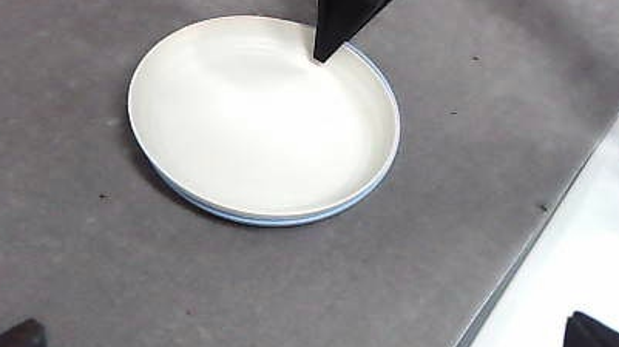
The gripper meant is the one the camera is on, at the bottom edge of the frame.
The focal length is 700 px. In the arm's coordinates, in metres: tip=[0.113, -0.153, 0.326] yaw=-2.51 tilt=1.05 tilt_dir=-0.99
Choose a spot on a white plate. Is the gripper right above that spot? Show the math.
White plate: pixel (257, 114)
Where the gripper would land: below the picture
Offset right in the picture ≈ -0.017 m
Offset up in the picture ≈ 0.327 m
Picture right, in the arm's axes = (cos(yaw), sin(yaw)) = (cos(-2.51), sin(-2.51)) = (-0.807, -0.590)
Picture up, in the arm's axes = (-sin(yaw), cos(yaw)) = (0.590, -0.807)
Move = offset right · picture right + offset up · picture up = -0.017 · (-0.807, -0.590) + 0.327 · (0.590, -0.807) = (0.207, -0.254) m
Target = tip + move = (0.113, -0.153) + (0.207, -0.254) = (0.320, -0.407) m
Length of the move = √(0.207² + (-0.254)²) = 0.328 m
Lined up (within 0.02 m)? 0.328 ≥ 0.02, so no
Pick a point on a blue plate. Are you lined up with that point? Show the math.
Blue plate: pixel (267, 218)
Where the gripper would land: below the picture
Offset right in the picture ≈ -0.006 m
Offset up in the picture ≈ 0.230 m
Picture right, in the arm's axes = (cos(yaw), sin(yaw)) = (cos(-2.51), sin(-2.51)) = (-0.807, -0.590)
Picture up, in the arm's axes = (-sin(yaw), cos(yaw)) = (0.590, -0.807)
Move = offset right · picture right + offset up · picture up = -0.006 · (-0.807, -0.590) + 0.230 · (0.590, -0.807) = (0.141, -0.182) m
Target = tip + move = (0.113, -0.153) + (0.141, -0.182) = (0.254, -0.335) m
Length of the move = √(0.141² + (-0.182)²) = 0.230 m
Lined up (within 0.02 m)? 0.230 ≥ 0.02, so no
